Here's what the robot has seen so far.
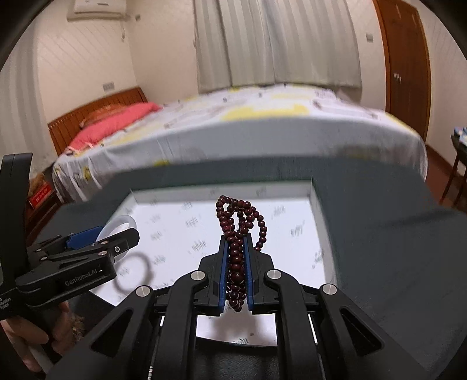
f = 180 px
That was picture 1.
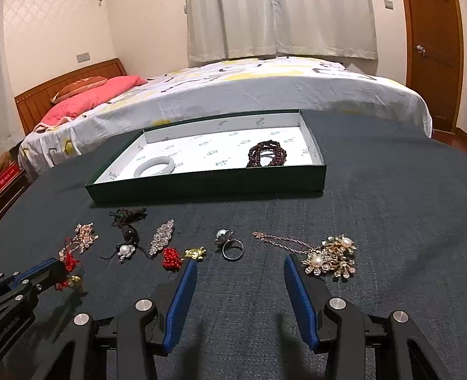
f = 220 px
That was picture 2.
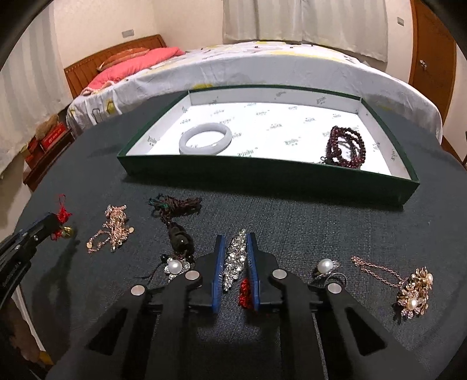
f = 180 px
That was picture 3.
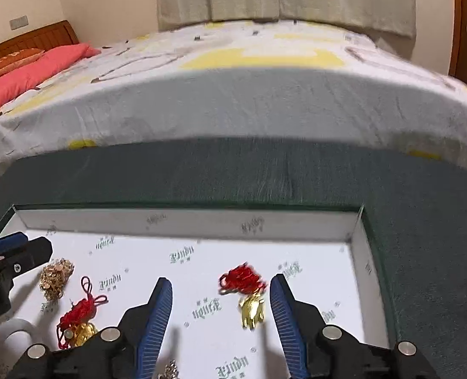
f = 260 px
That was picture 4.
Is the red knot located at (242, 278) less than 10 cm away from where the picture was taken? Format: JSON {"estimate": false}
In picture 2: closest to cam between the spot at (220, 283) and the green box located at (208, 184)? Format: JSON {"estimate": "spot at (220, 283)"}
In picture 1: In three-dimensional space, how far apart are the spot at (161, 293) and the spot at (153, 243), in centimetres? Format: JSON {"estimate_cm": 19.1}
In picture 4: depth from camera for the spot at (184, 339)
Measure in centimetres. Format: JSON {"estimate_cm": 13.5}
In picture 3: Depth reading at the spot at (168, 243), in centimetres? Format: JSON {"estimate_cm": 13.8}
